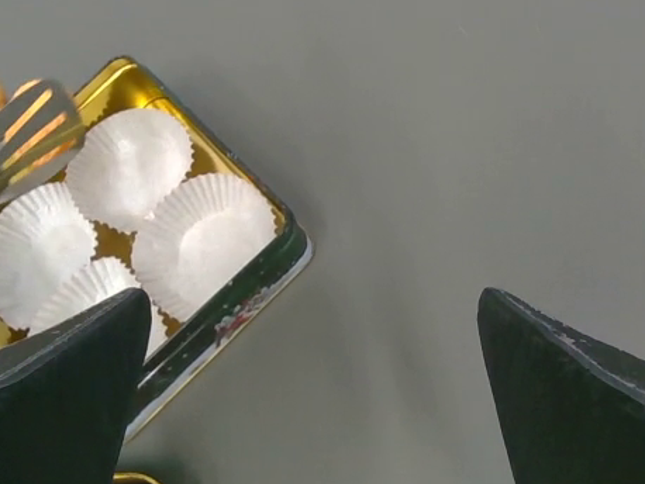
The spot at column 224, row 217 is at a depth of thirteen inches.
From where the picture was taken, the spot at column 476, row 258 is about twelve inches away.
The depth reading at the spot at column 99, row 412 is five inches.
